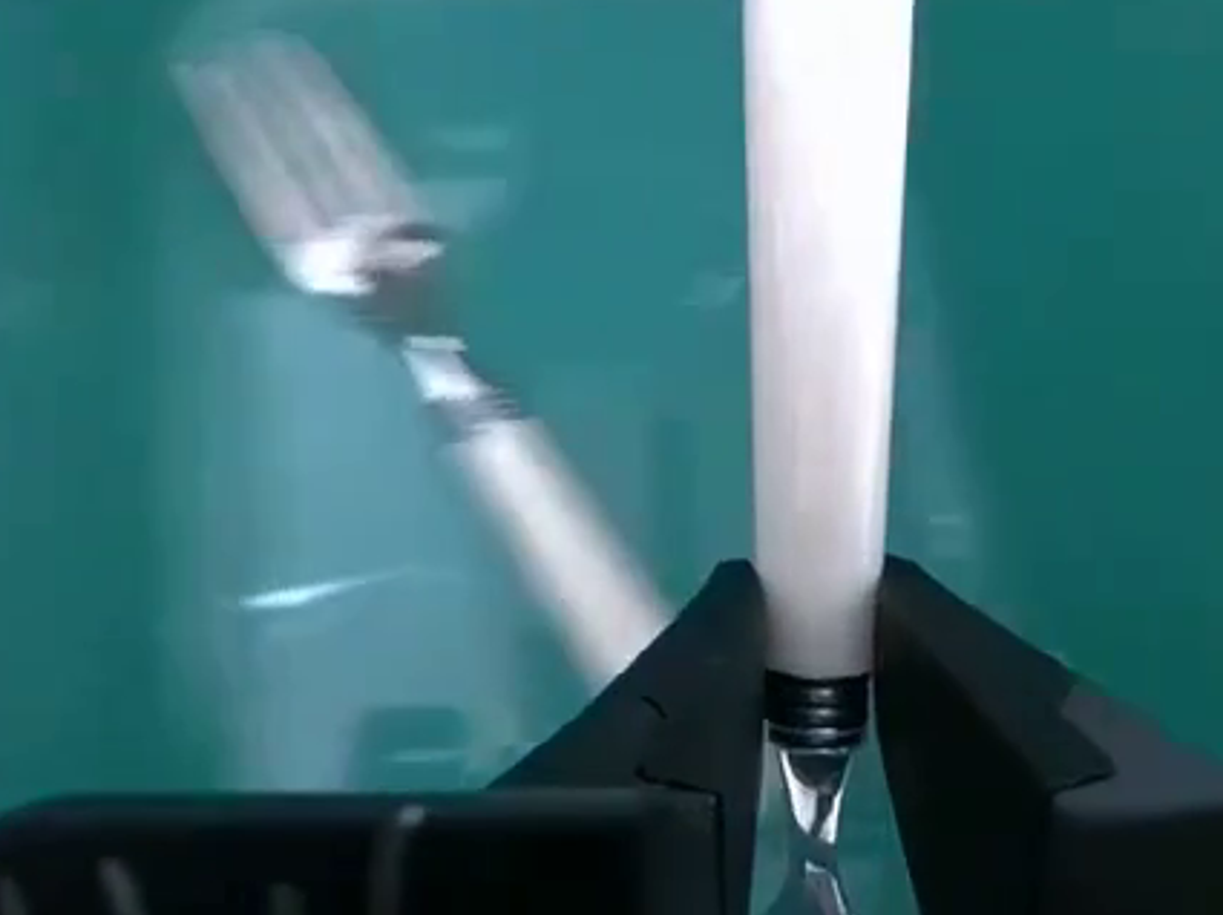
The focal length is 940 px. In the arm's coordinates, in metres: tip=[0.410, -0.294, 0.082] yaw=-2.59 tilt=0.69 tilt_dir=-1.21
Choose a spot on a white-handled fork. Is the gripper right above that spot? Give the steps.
White-handled fork: pixel (830, 257)
Where the gripper would land: (827, 596)
Offset right in the picture ≈ -0.008 m
Offset up in the picture ≈ 0.025 m
Picture right, in the arm's axes = (cos(yaw), sin(yaw)) = (cos(-2.59), sin(-2.59)) = (-0.852, -0.524)
Picture up, in the arm's axes = (-sin(yaw), cos(yaw)) = (0.524, -0.852)
Move = offset right * picture right + offset up * picture up = -0.008 * (-0.852, -0.524) + 0.025 * (0.524, -0.852) = (0.020, -0.017) m
Goal = tip + move = (0.410, -0.294) + (0.020, -0.017) = (0.430, -0.311) m
Distance to move = sqrt(0.020^2 + (-0.017)^2) = 0.026 m
Lined up (within 0.02 m)? 0.026 >= 0.02, so no
